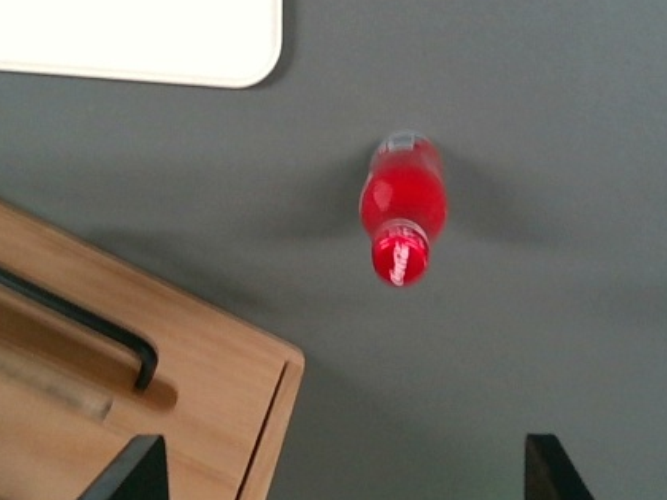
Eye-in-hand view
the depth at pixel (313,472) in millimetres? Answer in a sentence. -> The z-distance from the camera to pixel (313,472) is 570 mm.
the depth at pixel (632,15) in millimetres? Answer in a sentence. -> The z-distance from the camera to pixel (632,15) is 394 mm.
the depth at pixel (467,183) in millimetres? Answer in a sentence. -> The z-distance from the camera to pixel (467,183) is 451 mm.
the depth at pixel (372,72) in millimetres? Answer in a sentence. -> The z-distance from the camera to pixel (372,72) is 428 mm.
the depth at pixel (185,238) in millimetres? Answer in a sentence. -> The z-distance from the camera to pixel (185,238) is 493 mm.
